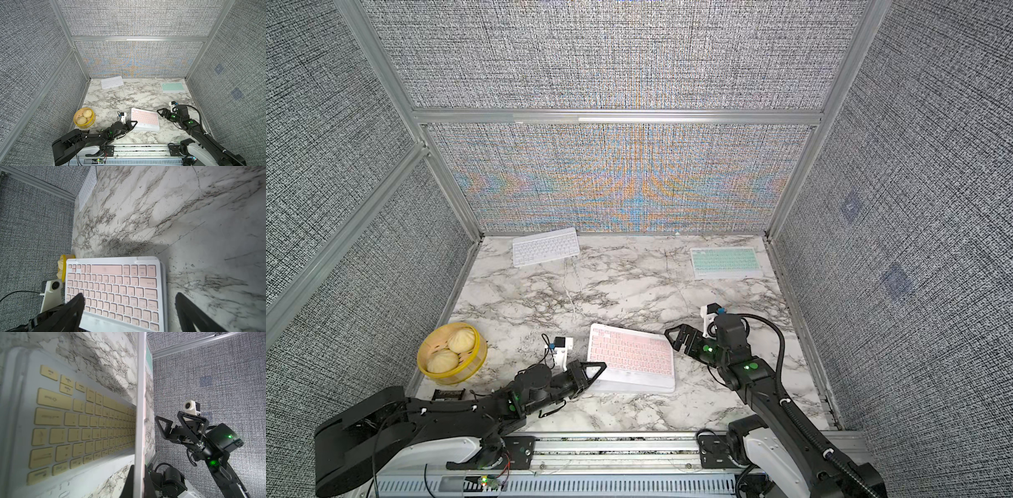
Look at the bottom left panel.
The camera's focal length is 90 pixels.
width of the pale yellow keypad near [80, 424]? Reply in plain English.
The span of the pale yellow keypad near [80, 424] from edge to edge is 0.013m.
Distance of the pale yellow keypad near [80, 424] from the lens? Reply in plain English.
From the viewpoint of this photo, the pale yellow keypad near [80, 424] is 0.116m away.
